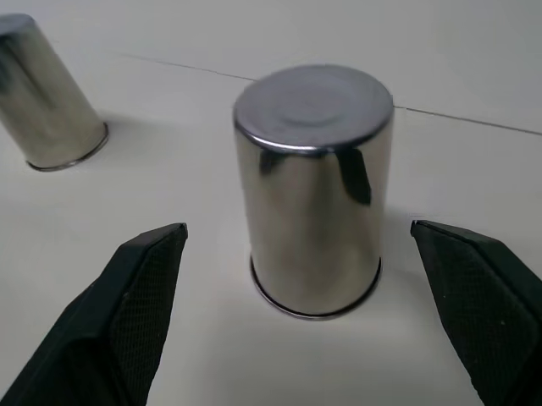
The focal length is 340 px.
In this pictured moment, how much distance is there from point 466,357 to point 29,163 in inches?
10.72

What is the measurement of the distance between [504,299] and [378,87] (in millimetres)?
72

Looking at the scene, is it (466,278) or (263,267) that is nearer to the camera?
(466,278)

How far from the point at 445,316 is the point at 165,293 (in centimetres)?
7.0

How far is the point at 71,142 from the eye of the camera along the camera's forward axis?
8.47 inches

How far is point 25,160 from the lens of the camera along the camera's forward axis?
237 mm

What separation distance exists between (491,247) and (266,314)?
8.4 centimetres

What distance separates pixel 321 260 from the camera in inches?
4.45

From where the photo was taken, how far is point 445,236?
84 millimetres

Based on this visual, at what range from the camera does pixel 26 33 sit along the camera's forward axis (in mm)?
177

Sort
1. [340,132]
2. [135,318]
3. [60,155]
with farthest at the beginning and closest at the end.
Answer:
[60,155] → [340,132] → [135,318]

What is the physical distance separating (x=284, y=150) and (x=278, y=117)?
14mm

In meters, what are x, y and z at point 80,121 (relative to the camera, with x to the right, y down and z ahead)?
(-0.121, -0.053, 0.215)

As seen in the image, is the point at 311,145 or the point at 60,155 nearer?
the point at 311,145

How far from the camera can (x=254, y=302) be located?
13.6cm

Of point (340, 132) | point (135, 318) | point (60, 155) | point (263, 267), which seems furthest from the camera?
point (60, 155)

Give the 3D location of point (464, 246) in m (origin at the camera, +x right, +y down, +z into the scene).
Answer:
(0.045, 0.010, 0.076)

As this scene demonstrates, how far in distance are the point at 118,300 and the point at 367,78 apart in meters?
0.098

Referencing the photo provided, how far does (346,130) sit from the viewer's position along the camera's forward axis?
91mm

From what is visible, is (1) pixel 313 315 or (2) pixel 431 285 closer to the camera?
(2) pixel 431 285

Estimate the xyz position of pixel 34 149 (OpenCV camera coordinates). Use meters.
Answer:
(-0.149, -0.034, 0.212)

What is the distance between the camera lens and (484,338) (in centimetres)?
6.8

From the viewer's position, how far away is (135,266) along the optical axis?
0.068 meters
